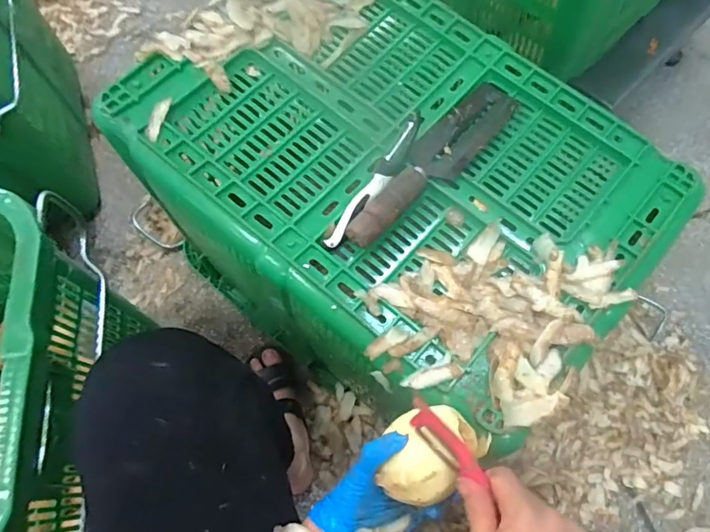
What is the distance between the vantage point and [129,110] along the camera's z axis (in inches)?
21.75

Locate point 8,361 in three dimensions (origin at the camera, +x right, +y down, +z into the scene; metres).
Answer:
(-0.301, 0.088, 0.449)

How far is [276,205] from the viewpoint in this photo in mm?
505

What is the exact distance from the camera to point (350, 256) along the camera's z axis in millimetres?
477

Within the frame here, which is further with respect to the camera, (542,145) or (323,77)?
(323,77)

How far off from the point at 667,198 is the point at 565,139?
12.4cm

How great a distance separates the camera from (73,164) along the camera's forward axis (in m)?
0.87

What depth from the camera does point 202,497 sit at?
33.5cm

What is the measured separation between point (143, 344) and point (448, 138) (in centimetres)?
35.5

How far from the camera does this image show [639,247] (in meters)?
0.44

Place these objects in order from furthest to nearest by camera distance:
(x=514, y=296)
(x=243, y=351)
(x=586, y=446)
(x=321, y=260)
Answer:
1. (x=243, y=351)
2. (x=586, y=446)
3. (x=321, y=260)
4. (x=514, y=296)

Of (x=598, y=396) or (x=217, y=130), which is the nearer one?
(x=217, y=130)

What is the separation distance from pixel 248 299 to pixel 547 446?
551mm

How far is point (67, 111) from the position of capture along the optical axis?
34.02 inches

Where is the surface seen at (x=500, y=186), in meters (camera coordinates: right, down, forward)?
(0.158, -0.084, 0.492)

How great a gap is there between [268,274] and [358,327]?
111 mm

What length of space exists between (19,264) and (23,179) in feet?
1.38

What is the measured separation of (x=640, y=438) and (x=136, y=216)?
948 mm

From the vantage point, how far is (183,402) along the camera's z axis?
1.110 ft

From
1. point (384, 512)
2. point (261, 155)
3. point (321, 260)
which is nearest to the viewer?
point (384, 512)

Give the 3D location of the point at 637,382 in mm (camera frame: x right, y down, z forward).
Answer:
(472, 194, 702)

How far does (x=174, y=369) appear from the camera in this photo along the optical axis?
0.34 m

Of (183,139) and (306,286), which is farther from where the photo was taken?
(183,139)
